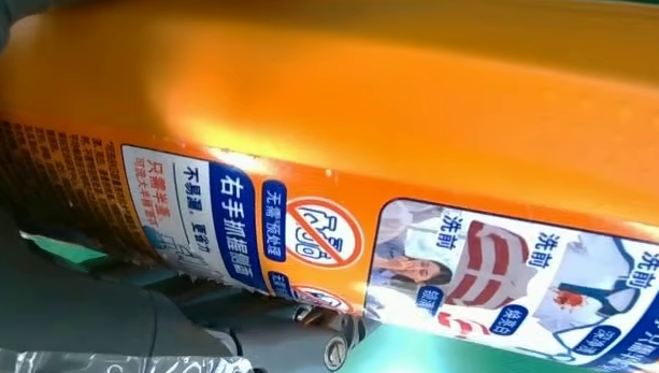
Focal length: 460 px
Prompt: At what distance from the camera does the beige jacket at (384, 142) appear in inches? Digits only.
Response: beige jacket not found

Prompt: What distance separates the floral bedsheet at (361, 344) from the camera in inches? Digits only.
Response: not in the image

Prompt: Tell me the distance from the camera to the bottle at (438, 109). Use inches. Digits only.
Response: 3

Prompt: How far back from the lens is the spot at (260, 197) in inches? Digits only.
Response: 4

